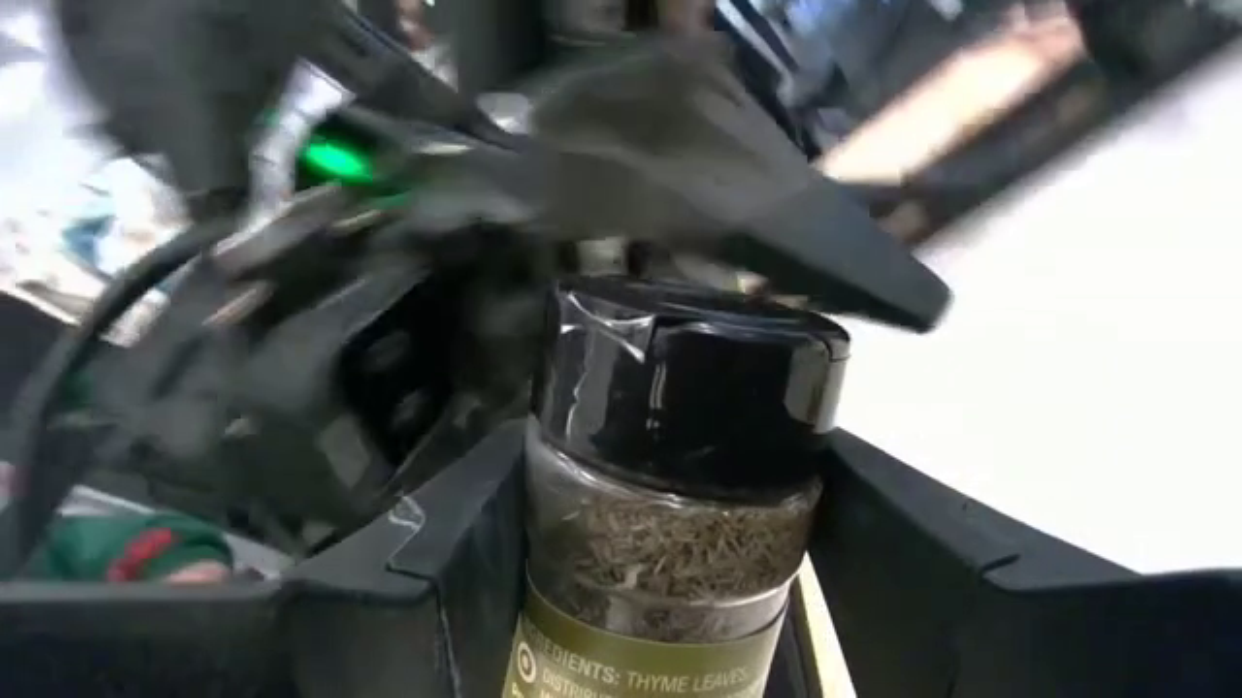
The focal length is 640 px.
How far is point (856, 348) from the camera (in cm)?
50.2
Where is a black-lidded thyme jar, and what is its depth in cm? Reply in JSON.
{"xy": [687, 380], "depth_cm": 8.0}
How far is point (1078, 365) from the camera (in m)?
0.371
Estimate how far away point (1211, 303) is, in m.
0.336
